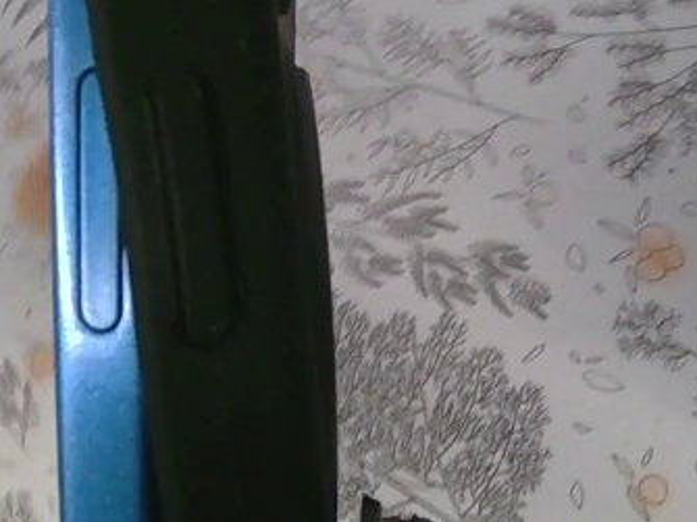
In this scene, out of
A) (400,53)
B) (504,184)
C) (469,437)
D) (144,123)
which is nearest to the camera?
(144,123)

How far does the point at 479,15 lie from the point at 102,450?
0.915 ft

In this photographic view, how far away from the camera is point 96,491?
65 mm

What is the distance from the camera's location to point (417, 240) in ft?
0.955

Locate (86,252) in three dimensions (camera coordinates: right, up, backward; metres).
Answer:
(-0.018, 0.001, -0.062)

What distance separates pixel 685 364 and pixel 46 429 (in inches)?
8.43

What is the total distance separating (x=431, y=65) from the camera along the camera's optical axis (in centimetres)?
31.6

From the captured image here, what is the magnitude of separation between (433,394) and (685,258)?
0.270ft

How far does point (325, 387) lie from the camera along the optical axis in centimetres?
6.4

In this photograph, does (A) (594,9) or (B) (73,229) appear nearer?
(B) (73,229)

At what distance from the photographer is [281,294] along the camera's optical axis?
0.193 ft

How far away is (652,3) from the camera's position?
0.293 metres

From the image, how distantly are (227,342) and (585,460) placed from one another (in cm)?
20.7

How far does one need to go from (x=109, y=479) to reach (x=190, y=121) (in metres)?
0.027

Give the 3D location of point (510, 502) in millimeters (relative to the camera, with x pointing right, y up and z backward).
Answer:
(45, -67, -249)

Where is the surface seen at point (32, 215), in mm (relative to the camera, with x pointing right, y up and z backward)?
(-129, 19, -360)

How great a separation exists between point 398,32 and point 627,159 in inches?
3.91

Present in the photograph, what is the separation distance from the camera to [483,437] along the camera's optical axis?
0.259 m

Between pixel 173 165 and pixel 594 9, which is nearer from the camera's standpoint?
pixel 173 165

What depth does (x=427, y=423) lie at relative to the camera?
267 mm

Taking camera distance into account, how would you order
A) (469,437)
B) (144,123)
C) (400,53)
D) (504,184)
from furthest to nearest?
(400,53) → (504,184) → (469,437) → (144,123)

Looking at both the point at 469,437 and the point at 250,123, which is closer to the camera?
the point at 250,123

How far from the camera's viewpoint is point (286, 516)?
0.205 feet
